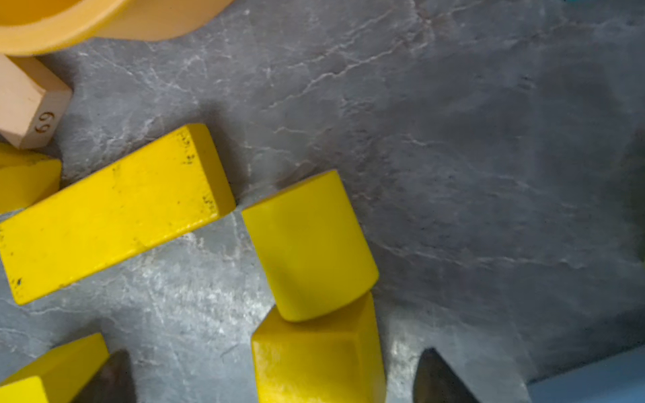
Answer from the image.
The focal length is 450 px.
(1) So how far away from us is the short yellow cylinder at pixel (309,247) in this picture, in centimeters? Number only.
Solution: 12.1
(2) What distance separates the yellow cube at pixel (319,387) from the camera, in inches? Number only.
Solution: 4.9
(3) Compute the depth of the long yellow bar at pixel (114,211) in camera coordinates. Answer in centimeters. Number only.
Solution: 14.6
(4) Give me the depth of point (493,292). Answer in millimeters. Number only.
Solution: 142
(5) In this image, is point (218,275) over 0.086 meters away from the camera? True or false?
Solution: True.
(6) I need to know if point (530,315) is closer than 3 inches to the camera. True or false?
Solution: False.
